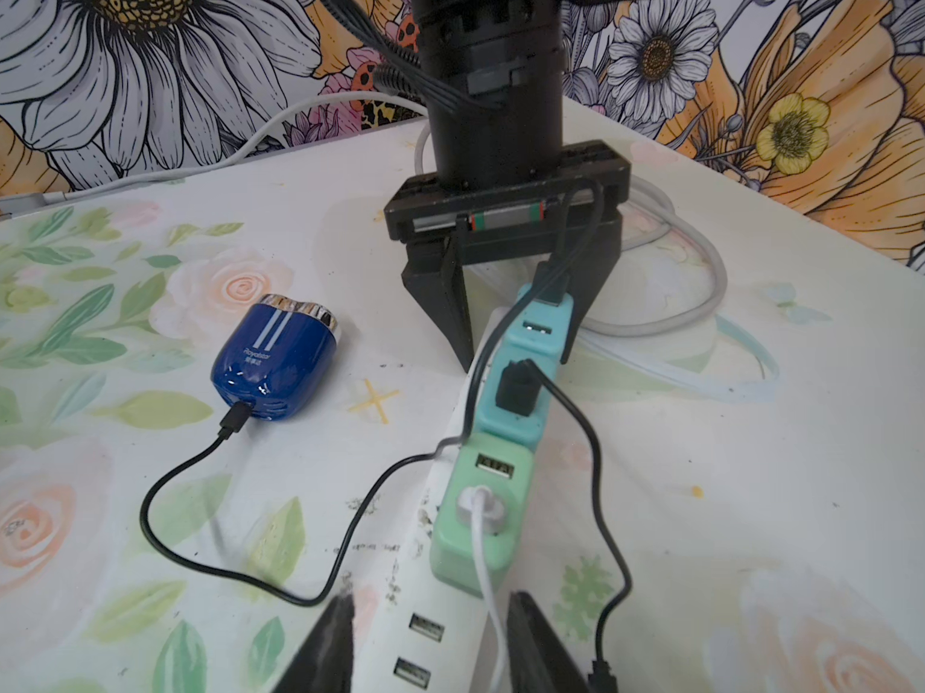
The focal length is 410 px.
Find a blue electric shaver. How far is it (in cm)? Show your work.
Pixel: (273, 360)
Endpoints: (247, 403), (310, 302)
Apparent span = sqrt((310 - 247)**2 + (403 - 302)**2) = 119 px
Actual span ~ 6.4 cm
Depth = focal length * actual span / apparent span = 410 * 6.4 / 119 = 22.1 cm
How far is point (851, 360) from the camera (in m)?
0.265
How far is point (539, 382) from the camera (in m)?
0.143
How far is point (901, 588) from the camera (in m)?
0.183
